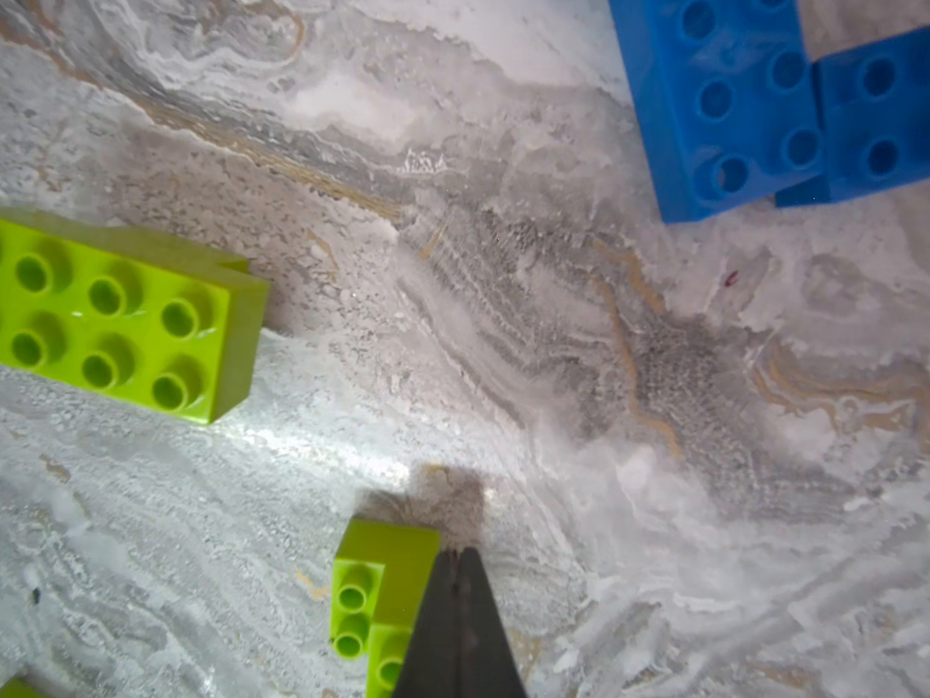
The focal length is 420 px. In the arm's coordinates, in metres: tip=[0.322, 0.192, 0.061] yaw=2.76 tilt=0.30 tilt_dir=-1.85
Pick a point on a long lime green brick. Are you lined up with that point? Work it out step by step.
Long lime green brick: pixel (128, 313)
Where the gripper would land: (457, 471)
Gap right in the picture ≈ -0.071 m
Gap up in the picture ≈ 0.054 m
Picture right, in the arm's axes = (cos(yaw), sin(yaw)) = (cos(2.76), sin(2.76)) = (-0.928, 0.372)
Picture up, in the arm's axes = (-sin(yaw), cos(yaw)) = (-0.372, -0.928)
Move = gap right · picture right + gap up · picture up = -0.071 · (-0.928, 0.372) + 0.054 · (-0.372, -0.928) = (0.046, -0.077) m
New position = tip + move = (0.322, 0.192) + (0.046, -0.077) = (0.368, 0.115) m
Length of the move = √(0.046² + (-0.077)²) = 0.090 m
Lined up (within 0.02 m)? 0.090 ≥ 0.02, so no
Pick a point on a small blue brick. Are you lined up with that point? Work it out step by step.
Small blue brick: pixel (894, 88)
Where the gripper would land: (457, 471)
Gap right in the picture ≈ 0.096 m
Gap up in the picture ≈ 0.101 m
Picture right, in the arm's axes = (cos(yaw), sin(yaw)) = (cos(2.76), sin(2.76)) = (-0.928, 0.372)
Picture up, in the arm's axes = (-sin(yaw), cos(yaw)) = (-0.372, -0.928)
Move = gap right · picture right + gap up · picture up = 0.096 · (-0.928, 0.372) + 0.101 · (-0.372, -0.928) = (-0.127, -0.058) m
New position = tip + move = (0.322, 0.192) + (-0.127, -0.058) = (0.195, 0.134) m
Length of the move = √((-0.127)² + (-0.058)²) = 0.140 m
Lined up (within 0.02 m)? 0.140 ≥ 0.02, so no
